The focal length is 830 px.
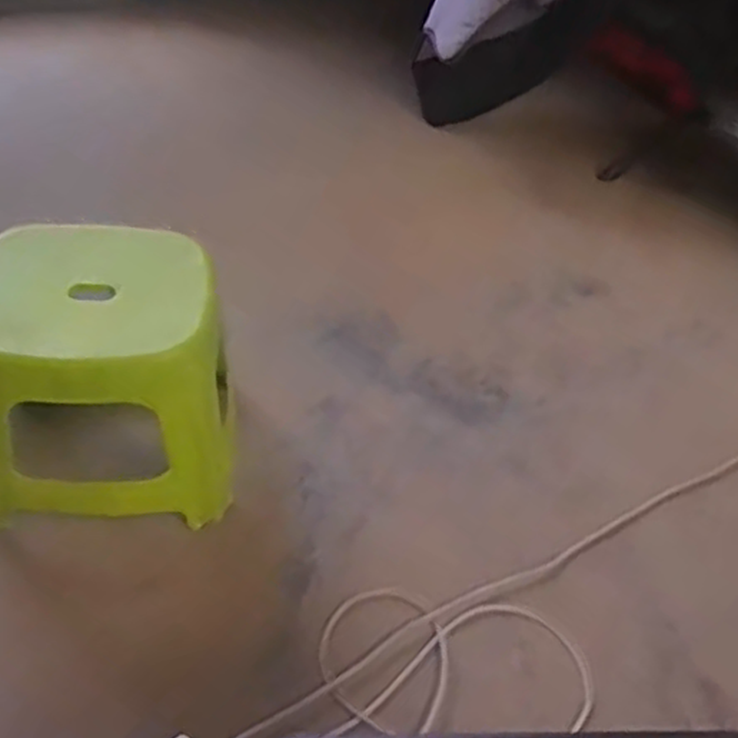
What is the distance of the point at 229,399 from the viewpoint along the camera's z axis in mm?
1364

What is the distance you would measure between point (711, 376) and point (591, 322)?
0.793 feet

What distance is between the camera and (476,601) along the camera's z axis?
3.753ft

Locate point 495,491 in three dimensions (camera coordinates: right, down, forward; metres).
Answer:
(0.193, 0.186, 1.261)

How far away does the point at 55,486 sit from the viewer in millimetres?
1123

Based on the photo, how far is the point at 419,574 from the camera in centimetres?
115.8

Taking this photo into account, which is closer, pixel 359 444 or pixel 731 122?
pixel 359 444

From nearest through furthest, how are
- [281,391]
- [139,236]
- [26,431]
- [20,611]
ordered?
1. [20,611]
2. [139,236]
3. [26,431]
4. [281,391]

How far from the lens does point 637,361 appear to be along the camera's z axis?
61.74 inches

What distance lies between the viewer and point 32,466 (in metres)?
1.296

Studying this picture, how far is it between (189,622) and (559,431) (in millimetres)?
691

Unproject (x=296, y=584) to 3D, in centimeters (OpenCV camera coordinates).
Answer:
(-10.0, 29.7, 114.1)

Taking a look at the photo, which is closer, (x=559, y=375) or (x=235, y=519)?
(x=235, y=519)

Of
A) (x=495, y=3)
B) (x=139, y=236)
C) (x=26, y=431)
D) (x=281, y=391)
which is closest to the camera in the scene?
(x=139, y=236)

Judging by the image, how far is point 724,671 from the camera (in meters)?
1.161

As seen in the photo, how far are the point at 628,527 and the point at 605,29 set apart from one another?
1.444 m

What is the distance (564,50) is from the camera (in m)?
2.192

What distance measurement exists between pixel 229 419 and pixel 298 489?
18.2 centimetres

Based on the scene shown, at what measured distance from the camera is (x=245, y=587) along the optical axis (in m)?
1.128

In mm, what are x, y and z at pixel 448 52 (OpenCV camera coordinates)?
(175, -700, 1825)

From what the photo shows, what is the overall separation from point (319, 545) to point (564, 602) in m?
0.353

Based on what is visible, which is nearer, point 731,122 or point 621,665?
point 621,665

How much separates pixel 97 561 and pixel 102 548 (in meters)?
0.019
